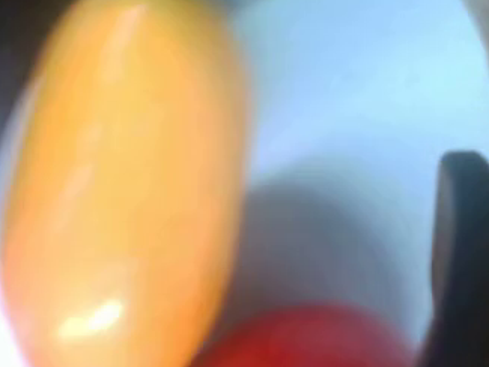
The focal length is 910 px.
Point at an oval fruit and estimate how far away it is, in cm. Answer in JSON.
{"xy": [118, 176], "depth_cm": 20.9}
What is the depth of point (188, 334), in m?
0.227
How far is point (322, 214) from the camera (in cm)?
27.8
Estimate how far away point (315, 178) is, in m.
0.275
